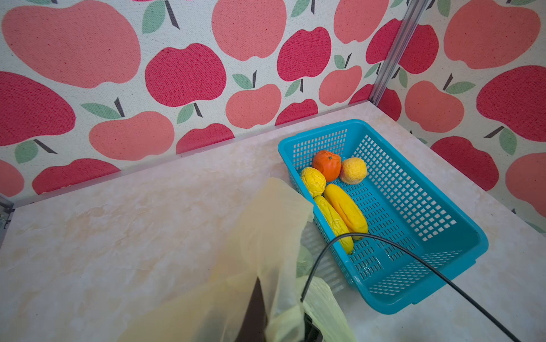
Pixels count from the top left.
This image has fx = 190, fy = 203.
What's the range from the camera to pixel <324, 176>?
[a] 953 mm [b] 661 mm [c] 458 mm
c
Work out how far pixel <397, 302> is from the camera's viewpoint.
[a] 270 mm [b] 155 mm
a
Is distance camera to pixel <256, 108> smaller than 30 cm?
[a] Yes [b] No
b
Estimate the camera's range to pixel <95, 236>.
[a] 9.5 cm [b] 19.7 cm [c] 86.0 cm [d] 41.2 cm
d
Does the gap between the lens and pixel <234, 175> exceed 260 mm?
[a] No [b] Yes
b
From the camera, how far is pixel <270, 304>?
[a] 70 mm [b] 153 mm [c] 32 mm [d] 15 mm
a
